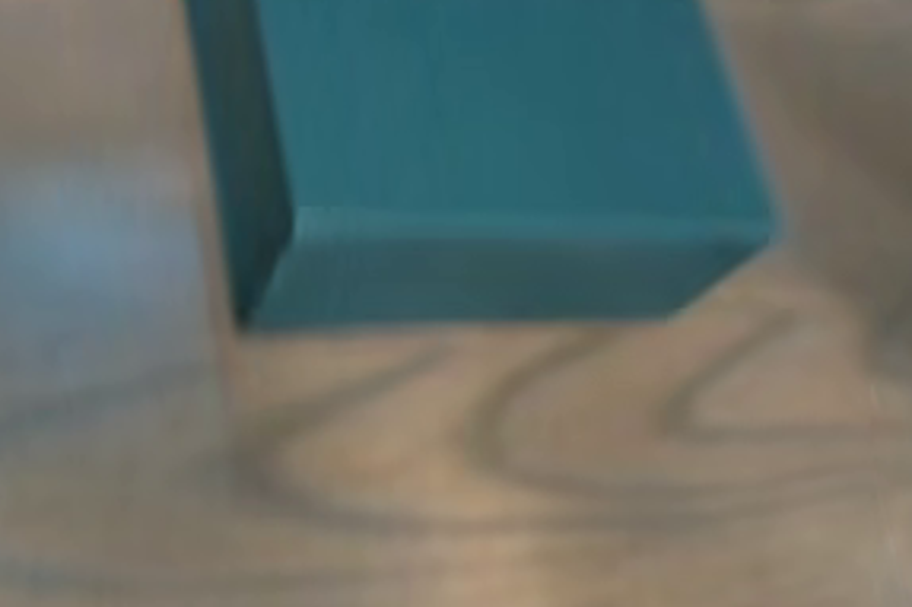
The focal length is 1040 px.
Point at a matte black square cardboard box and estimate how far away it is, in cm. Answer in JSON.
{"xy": [481, 150], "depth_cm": 35.8}
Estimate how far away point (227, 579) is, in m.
0.348
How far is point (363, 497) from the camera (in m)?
0.381
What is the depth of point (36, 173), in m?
0.375
